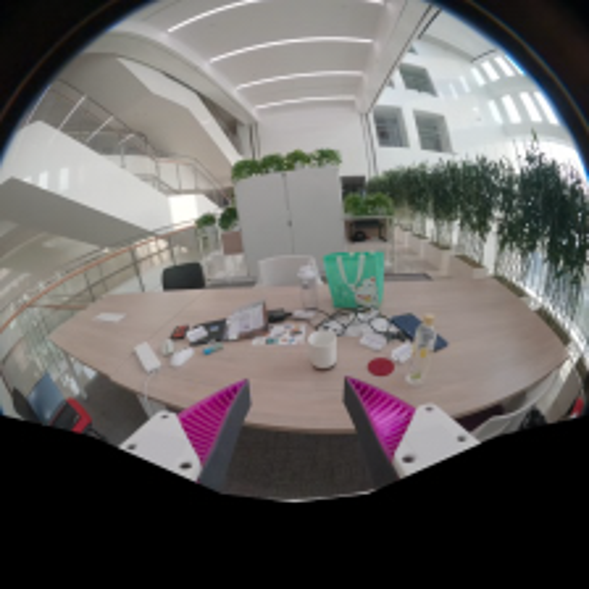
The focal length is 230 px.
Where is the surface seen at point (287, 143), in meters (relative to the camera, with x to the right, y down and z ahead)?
(-0.248, -5.460, 7.082)

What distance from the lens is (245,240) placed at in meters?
3.41

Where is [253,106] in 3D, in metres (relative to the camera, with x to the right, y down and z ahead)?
(-1.540, -7.021, 6.347)

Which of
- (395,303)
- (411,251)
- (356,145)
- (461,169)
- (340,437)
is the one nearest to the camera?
(395,303)

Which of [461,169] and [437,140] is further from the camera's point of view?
[437,140]

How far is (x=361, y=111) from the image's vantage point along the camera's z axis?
6.01 m

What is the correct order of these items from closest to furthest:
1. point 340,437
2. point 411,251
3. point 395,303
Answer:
point 395,303, point 340,437, point 411,251

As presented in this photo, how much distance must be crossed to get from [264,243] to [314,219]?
0.82 meters

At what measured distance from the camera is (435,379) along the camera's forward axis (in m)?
0.56

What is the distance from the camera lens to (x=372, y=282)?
38.63 inches

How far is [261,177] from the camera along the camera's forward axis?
3.03 metres

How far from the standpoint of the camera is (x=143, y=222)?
142.54 inches

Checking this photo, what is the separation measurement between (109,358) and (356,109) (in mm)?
9331

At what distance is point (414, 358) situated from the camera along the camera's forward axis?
54.9 cm

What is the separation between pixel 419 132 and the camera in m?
5.07

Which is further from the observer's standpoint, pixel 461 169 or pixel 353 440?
pixel 461 169

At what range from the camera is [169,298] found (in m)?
1.51

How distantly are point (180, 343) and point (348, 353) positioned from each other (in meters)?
0.72

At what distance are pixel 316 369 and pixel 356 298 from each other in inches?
17.44

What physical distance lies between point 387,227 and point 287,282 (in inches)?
96.02

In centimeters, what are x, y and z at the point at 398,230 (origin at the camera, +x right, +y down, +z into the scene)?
(263.7, -161.5, 529.3)

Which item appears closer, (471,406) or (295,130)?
(471,406)

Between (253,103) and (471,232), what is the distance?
8.18 meters
